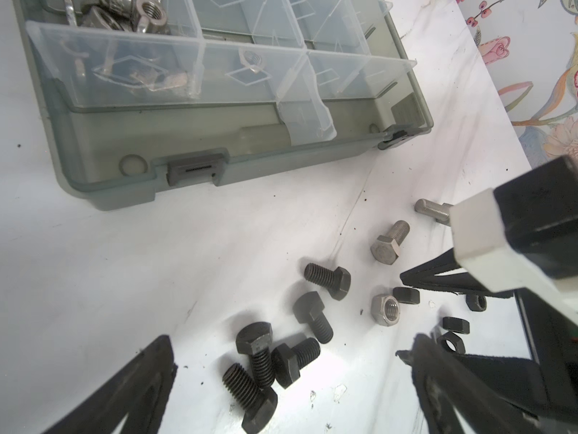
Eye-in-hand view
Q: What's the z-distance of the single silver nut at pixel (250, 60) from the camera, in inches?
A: It's roughly 6.3 inches from the lens.
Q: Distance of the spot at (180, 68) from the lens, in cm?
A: Its depth is about 14.6 centimetres.
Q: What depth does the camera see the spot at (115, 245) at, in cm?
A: The depth is 14.6 centimetres.
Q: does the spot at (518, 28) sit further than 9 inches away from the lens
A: yep
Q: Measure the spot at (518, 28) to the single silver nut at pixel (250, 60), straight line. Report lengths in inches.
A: Best guess: 26.3 inches.
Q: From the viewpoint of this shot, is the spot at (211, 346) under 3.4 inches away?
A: nope
